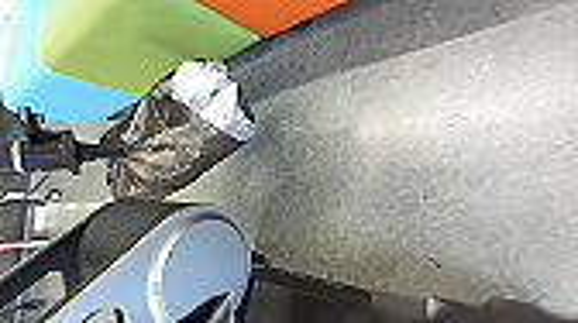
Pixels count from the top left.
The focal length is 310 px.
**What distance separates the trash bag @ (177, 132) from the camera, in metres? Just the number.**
0.630

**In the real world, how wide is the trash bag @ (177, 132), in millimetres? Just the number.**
205

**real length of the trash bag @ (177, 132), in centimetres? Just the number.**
34.7

